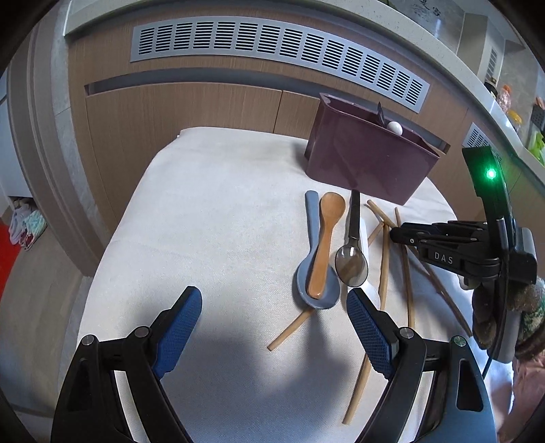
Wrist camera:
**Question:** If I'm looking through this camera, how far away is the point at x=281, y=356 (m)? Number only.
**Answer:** 0.125

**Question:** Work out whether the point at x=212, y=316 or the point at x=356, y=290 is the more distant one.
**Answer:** point at x=212, y=316

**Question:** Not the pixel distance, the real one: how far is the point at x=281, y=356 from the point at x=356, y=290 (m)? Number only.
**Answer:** 0.069

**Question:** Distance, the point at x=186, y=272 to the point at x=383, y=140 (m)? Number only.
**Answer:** 0.257

